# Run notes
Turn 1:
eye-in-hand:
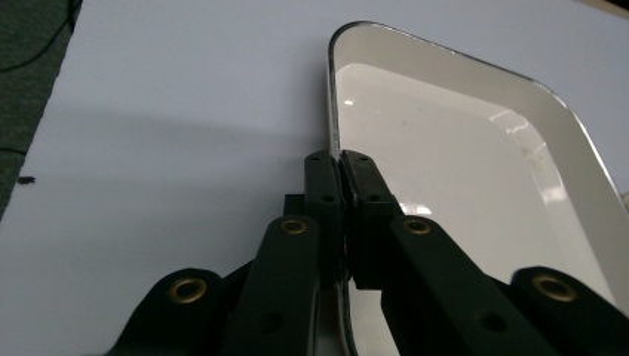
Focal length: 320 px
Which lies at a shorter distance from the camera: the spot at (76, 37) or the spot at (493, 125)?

The spot at (76, 37)

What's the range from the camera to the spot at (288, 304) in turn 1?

48mm

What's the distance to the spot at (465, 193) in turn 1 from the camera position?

141mm

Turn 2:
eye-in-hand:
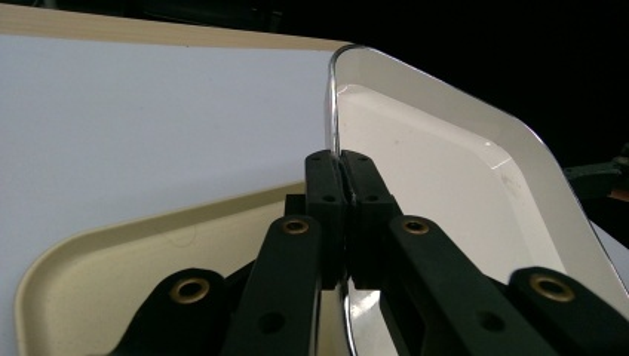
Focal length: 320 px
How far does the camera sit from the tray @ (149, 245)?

190mm

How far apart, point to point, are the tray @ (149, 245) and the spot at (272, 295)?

166mm

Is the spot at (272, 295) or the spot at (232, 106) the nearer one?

The spot at (272, 295)

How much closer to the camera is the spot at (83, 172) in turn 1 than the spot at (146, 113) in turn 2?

182mm

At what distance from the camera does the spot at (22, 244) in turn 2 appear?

169mm

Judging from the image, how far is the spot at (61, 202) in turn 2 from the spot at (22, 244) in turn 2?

30mm

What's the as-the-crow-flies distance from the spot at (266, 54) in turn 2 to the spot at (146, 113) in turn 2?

210mm

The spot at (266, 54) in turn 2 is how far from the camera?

429mm

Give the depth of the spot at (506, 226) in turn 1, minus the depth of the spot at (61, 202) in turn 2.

-53mm

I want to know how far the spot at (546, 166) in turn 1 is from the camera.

170mm

